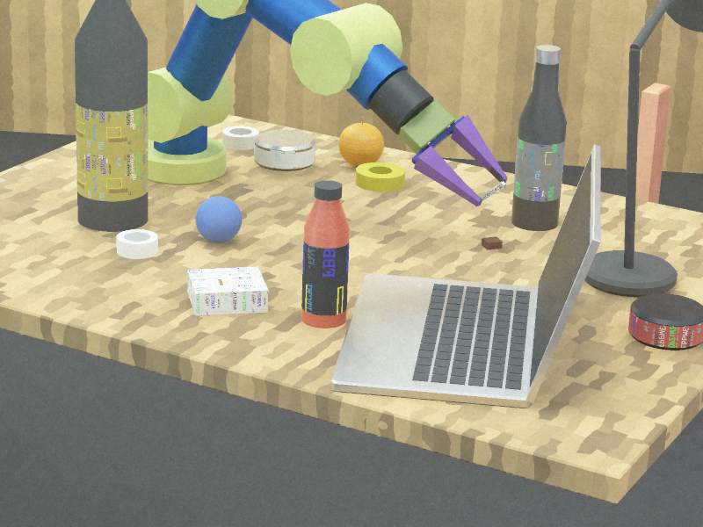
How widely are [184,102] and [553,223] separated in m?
0.50

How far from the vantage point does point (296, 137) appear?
2.56 m

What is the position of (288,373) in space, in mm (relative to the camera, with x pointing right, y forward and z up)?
(-65, 1929, -115)

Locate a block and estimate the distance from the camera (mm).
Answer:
(491, 242), 2280 mm

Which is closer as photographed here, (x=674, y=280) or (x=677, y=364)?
(x=677, y=364)

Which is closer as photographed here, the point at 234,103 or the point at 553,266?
the point at 553,266

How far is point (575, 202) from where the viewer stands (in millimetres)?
2054

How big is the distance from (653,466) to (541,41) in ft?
6.14

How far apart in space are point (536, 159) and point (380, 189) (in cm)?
24.6

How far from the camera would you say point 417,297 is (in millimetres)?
2102

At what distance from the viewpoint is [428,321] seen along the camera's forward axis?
2.04m

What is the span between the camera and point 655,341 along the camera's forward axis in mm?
2017

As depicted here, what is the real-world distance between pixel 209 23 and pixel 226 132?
286 millimetres

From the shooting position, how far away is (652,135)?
13.726ft

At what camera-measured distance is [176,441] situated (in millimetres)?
3629

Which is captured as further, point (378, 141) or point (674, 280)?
point (378, 141)

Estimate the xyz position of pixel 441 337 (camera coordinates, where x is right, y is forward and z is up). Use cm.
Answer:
(9.7, 200.0, -8.0)

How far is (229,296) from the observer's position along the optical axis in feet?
6.75
